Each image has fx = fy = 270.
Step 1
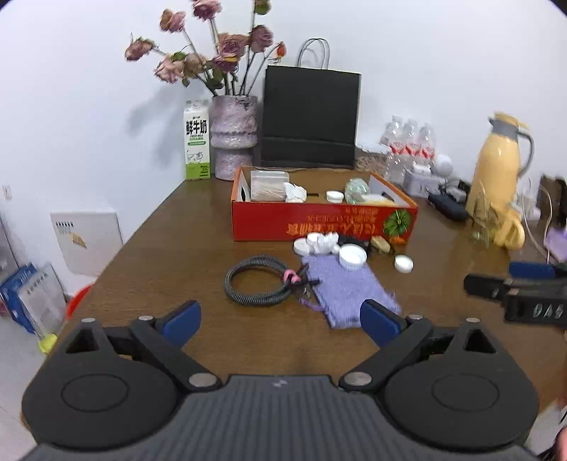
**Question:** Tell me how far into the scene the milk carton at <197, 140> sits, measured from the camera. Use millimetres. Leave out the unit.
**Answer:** 663

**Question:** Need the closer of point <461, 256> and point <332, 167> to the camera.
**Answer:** point <461, 256>

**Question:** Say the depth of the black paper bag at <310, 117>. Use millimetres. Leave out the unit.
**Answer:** 628

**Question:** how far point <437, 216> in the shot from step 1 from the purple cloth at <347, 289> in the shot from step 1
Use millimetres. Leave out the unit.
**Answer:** 412

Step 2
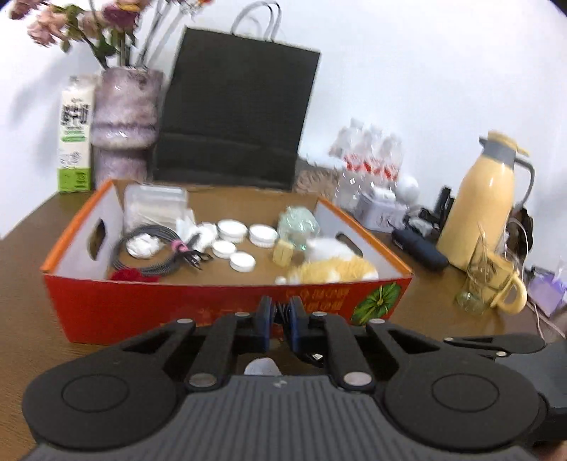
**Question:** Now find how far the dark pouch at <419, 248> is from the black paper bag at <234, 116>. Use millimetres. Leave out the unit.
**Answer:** 408

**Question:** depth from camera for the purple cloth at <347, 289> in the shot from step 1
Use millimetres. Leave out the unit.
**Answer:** 318

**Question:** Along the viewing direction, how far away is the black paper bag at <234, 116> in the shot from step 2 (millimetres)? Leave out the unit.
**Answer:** 409

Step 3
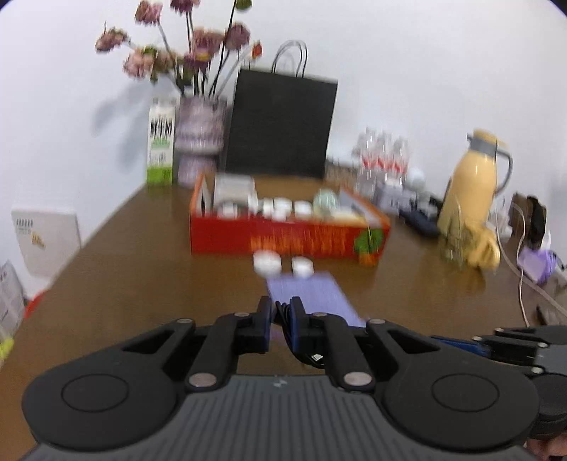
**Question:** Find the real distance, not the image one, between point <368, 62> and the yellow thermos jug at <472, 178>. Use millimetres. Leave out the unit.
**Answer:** 439

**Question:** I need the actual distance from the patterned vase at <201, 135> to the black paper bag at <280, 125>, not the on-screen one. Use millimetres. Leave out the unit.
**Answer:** 195

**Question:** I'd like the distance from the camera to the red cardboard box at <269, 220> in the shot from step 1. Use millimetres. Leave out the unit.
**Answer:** 404

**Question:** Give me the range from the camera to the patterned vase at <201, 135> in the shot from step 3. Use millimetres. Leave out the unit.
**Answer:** 581

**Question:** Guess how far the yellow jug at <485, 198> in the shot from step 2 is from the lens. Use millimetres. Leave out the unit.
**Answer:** 408

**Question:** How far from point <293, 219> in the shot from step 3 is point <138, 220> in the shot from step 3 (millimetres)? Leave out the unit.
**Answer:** 295

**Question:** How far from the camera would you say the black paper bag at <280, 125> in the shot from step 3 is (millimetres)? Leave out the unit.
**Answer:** 604

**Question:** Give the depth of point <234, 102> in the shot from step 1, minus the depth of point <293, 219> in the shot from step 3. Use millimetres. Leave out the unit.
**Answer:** 221

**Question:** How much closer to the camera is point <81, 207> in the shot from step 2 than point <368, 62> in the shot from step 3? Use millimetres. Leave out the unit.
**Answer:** 279

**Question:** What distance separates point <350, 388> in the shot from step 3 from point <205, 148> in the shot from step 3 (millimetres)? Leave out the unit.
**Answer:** 632

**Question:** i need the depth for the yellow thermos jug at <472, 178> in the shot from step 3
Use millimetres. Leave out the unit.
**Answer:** 533

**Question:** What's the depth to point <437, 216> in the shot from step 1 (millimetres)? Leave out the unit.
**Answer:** 573

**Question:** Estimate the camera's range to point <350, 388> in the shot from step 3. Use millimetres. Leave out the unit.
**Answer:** 56

